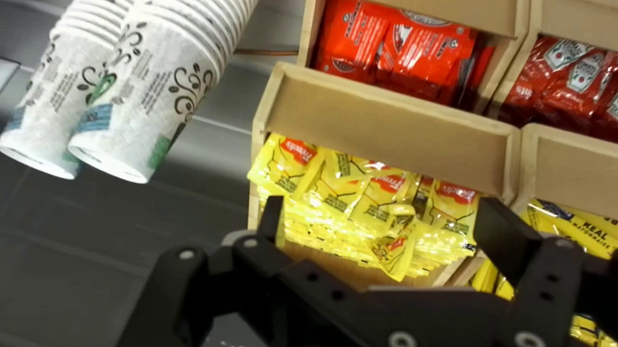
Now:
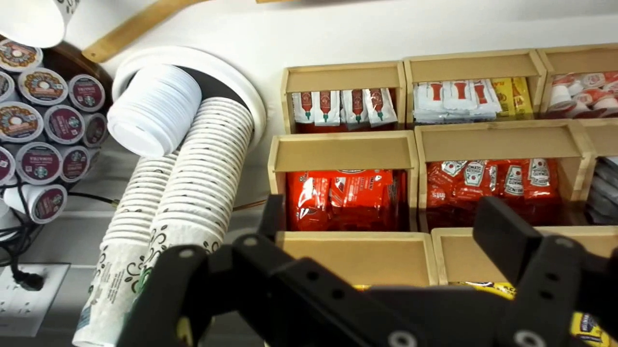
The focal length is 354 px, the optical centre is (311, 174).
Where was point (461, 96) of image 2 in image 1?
out of view
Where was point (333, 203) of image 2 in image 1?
[379, 64]
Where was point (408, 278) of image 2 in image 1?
[474, 179]
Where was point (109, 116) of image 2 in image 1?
out of view
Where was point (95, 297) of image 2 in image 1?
[33, 97]
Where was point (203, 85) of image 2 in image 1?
out of view
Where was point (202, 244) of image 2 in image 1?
[191, 65]
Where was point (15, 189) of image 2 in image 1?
out of view
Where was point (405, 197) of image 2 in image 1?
[477, 83]
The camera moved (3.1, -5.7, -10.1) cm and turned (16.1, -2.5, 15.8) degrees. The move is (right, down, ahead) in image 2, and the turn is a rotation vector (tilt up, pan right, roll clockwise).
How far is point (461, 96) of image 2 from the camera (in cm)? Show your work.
Same point in image 1: out of view, so can't triangulate
Depth by eye ≈ 43.4 cm
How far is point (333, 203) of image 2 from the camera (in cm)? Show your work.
Same point in image 1: (379, 64)
Lens distortion: small
Without the rotation = (379, 64) rotated by (-16.1, 2.5, -15.8) degrees = (373, 150)
Parallax in y = 150 - 203 = -53 px
Pixels from centre = 150 - 174 = -24 px
Depth = (focal length × move down - pixels from centre × move ahead) / parallax = (354 × (-5.7) - (-24) × (-10.1)) / (-53) = (-2017.8 - 242.4) / (-53) = -2260.2 / (-53) = 42.6 cm
